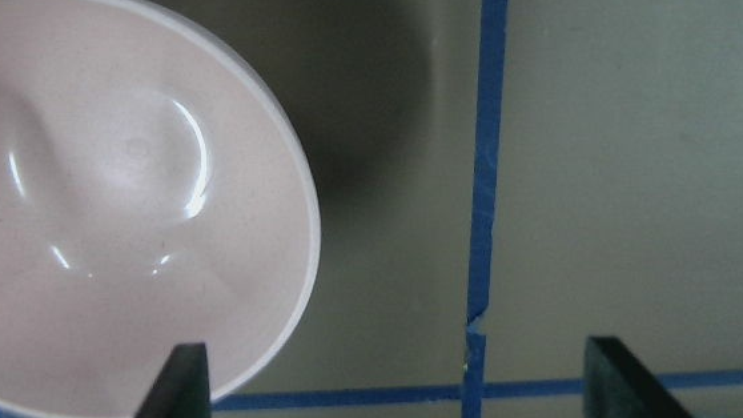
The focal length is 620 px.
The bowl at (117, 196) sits twenty-five centimetres from the camera.
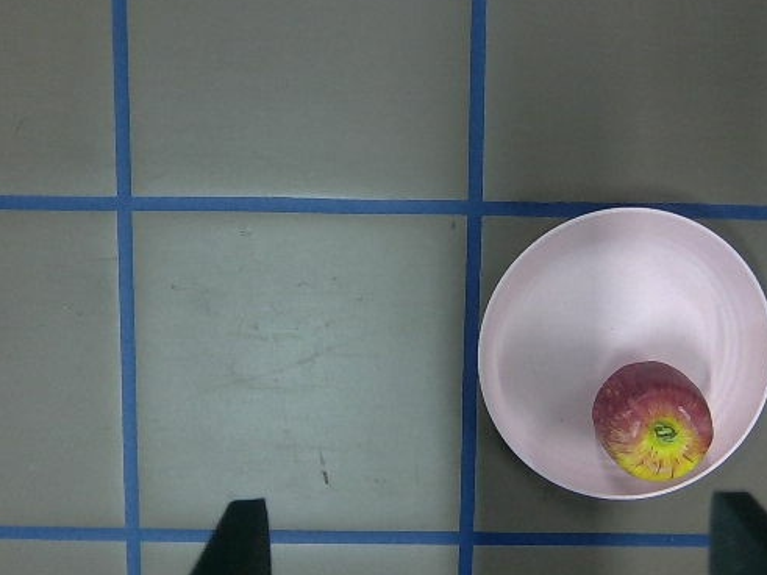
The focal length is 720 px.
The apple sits forty-four centimetres from the camera.
